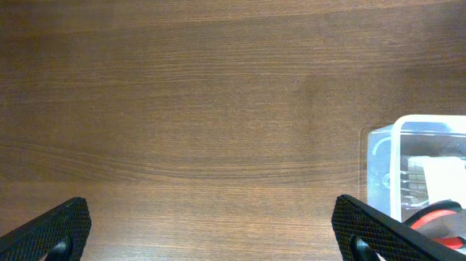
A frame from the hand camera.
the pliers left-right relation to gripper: right
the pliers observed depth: 35.6 centimetres
